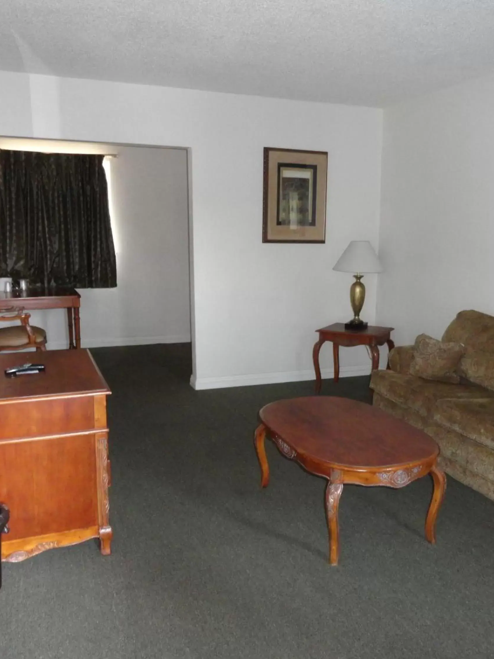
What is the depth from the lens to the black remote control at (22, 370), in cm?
249.0
